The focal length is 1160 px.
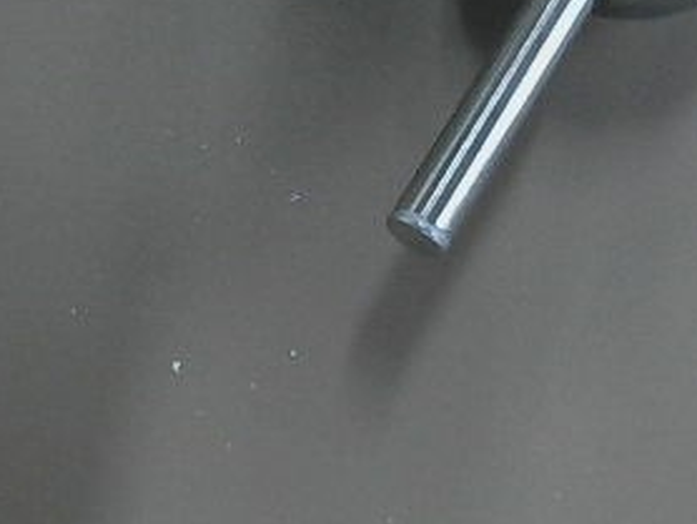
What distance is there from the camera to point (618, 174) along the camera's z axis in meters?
0.387

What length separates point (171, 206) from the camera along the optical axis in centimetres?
37.1

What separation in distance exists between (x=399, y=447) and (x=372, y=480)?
14 millimetres

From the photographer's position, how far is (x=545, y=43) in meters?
0.339

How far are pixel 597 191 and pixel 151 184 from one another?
145 millimetres

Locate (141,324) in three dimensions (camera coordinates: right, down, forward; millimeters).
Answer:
(-66, 20, 366)

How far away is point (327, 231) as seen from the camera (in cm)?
37.5

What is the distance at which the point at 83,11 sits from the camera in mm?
376

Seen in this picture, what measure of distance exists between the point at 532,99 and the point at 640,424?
0.378 ft

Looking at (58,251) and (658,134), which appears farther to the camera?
(658,134)

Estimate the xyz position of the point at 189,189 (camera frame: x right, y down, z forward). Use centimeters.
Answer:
(-5.1, -2.3, 37.2)

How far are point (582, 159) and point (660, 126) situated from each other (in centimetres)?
2.8

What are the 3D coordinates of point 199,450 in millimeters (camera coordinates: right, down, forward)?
(-47, 60, 363)

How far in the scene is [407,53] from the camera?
1.262ft

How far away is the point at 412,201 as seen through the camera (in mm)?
321

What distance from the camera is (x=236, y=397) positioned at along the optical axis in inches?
14.41

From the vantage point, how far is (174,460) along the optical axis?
362 millimetres

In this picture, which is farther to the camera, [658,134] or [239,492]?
[658,134]

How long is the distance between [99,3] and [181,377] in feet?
0.404

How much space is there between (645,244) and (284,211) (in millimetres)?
118
